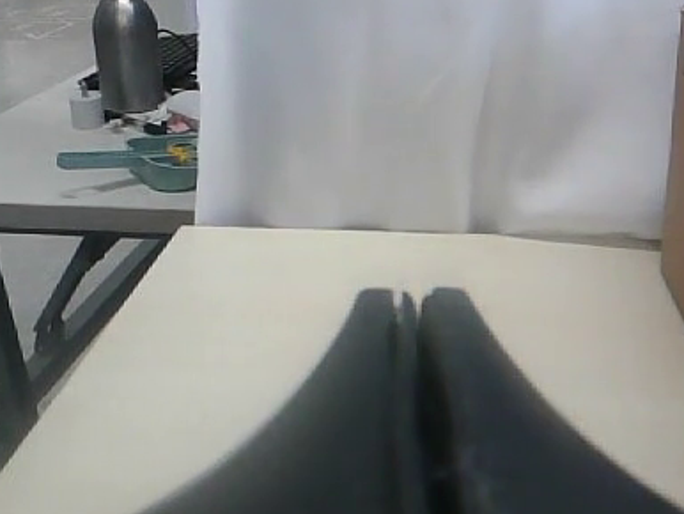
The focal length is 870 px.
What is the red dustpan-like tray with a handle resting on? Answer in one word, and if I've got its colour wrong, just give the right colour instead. Teal
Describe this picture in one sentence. A dark two-fingered gripper points over a bare, pale tabletop towards a white curtain, with another table at the left holding a metal bottle, a tray with a handle and other odds and ends.
The metal bottle at 126,39 is how far from the camera in inches? Just the number. 35.2
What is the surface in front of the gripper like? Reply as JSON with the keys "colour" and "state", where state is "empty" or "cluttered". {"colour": "cream", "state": "empty"}
